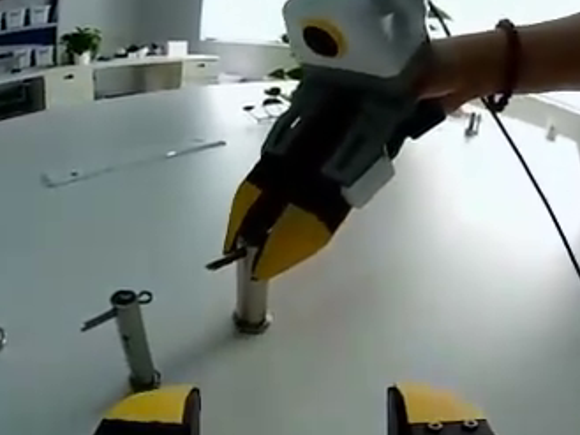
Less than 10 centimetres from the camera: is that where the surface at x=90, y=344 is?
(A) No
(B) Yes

(A) No

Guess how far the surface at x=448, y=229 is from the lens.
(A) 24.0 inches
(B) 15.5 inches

(B) 15.5 inches

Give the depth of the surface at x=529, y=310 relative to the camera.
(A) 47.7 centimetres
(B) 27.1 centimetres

(B) 27.1 centimetres

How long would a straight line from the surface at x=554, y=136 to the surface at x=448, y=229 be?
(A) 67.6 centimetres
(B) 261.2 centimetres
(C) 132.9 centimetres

(C) 132.9 centimetres

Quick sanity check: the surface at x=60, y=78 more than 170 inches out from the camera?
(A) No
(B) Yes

(A) No

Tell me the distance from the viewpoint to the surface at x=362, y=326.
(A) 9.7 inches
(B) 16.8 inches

(A) 9.7 inches

